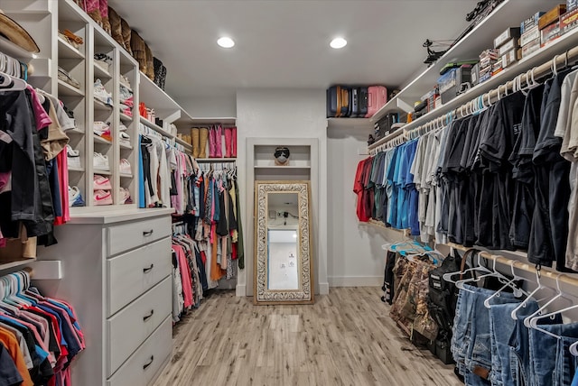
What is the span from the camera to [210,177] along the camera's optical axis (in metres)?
3.51

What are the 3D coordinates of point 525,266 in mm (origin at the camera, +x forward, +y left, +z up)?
(1517, -1248, -389)

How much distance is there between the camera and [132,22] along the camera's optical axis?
90.6 inches

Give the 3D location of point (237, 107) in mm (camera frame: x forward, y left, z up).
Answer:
(3672, 653, 1092)

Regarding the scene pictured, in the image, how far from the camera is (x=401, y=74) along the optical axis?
10.9 ft

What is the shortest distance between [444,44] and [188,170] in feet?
9.35

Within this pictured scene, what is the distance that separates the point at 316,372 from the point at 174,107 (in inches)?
119

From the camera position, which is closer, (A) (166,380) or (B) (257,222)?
(A) (166,380)

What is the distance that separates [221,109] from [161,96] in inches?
44.1

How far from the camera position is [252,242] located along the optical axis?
3.57m

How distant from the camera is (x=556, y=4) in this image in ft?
5.13

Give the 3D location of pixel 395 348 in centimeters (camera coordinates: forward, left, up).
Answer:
(232, -86, -126)

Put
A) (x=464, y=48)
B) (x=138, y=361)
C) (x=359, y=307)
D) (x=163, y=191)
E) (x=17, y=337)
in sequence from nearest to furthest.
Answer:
(x=17, y=337) → (x=138, y=361) → (x=464, y=48) → (x=163, y=191) → (x=359, y=307)

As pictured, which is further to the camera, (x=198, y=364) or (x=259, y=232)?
(x=259, y=232)

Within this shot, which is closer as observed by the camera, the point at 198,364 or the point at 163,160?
the point at 198,364

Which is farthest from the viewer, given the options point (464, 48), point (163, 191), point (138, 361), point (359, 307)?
point (359, 307)

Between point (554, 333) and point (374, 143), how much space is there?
9.06 feet

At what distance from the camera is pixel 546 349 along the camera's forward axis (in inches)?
49.3

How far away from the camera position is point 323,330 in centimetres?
264

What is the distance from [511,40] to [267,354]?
8.53 ft

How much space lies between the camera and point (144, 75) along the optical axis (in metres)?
2.50

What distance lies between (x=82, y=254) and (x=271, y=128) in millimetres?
2679

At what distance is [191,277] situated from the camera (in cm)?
304
